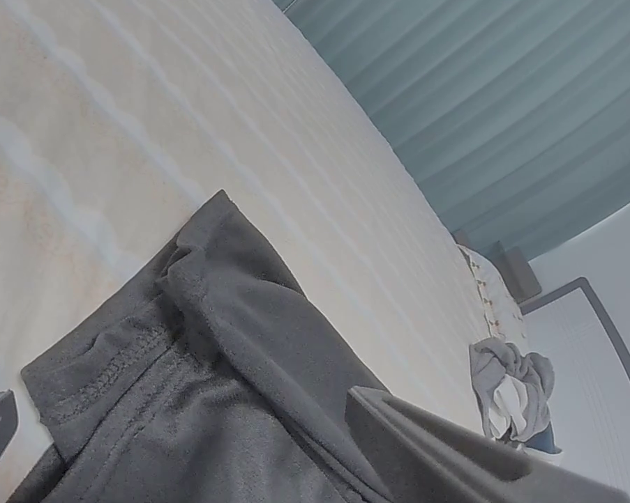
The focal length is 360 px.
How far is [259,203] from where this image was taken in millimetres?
274

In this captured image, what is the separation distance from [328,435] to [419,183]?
5.631 ft

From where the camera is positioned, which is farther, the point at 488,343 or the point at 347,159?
the point at 488,343

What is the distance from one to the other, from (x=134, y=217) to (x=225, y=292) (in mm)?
58

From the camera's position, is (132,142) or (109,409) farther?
(132,142)

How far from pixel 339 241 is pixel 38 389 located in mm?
317

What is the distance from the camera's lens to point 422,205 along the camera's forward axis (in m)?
1.227

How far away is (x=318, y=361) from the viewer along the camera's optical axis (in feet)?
0.682

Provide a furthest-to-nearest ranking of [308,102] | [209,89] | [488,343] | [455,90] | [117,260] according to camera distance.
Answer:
[455,90] → [488,343] → [308,102] → [209,89] → [117,260]

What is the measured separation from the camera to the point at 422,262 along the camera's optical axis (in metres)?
0.725

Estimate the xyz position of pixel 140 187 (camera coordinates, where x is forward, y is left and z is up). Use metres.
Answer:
(0.172, 0.089, 0.033)

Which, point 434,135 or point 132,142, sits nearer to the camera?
point 132,142

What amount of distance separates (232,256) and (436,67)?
5.259 feet

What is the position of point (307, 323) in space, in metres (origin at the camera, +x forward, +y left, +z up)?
(0.218, 0.004, -0.042)

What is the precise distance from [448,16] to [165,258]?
165.0cm

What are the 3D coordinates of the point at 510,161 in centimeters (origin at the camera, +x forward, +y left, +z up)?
(166.9, -92.4, 38.8)

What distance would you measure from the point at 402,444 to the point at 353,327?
238 mm

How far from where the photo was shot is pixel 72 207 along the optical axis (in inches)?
5.13

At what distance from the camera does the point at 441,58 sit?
145.1 cm

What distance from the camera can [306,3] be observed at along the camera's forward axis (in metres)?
1.355

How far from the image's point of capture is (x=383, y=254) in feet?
1.649

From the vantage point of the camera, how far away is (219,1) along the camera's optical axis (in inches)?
19.72

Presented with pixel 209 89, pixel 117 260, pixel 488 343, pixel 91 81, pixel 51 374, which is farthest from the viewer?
pixel 488 343
